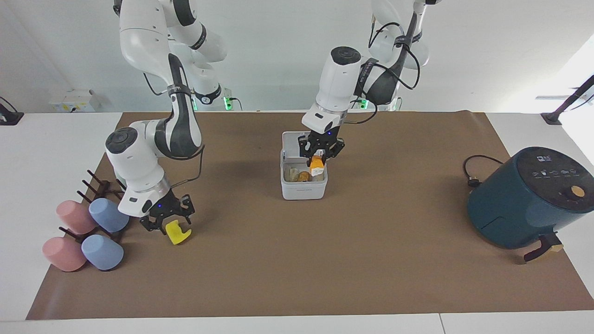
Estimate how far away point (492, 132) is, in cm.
120.2
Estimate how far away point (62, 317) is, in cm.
76.4
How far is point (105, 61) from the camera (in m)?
1.688
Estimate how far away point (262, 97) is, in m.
1.978
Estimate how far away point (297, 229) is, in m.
0.928
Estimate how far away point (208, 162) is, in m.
1.079
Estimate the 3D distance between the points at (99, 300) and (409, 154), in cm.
112.0
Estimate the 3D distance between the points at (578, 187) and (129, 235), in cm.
126.8
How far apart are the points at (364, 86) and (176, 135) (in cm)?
47.1
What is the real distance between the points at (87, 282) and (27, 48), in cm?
155.9
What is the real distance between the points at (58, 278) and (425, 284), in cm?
106.5
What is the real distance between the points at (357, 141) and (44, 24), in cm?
172.8
